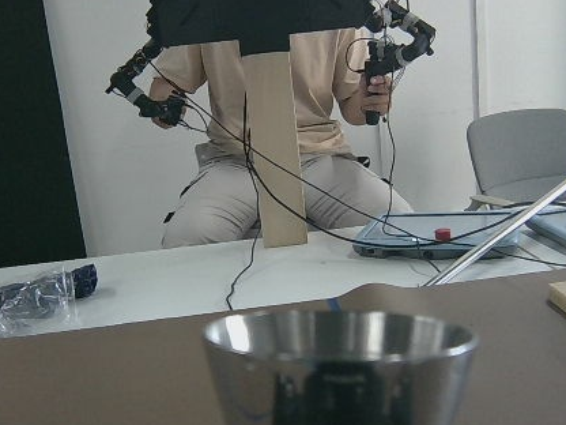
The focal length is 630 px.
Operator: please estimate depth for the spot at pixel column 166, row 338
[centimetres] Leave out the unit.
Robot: 65.6
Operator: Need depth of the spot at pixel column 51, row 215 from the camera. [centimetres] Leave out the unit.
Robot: 242.3
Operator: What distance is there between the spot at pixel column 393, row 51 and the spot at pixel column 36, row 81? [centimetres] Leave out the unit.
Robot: 152.2
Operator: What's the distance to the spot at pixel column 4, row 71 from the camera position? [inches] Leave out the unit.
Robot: 90.9
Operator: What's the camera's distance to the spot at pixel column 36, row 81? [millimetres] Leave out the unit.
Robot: 2331
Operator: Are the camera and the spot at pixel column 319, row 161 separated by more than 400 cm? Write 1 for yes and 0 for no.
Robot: 0
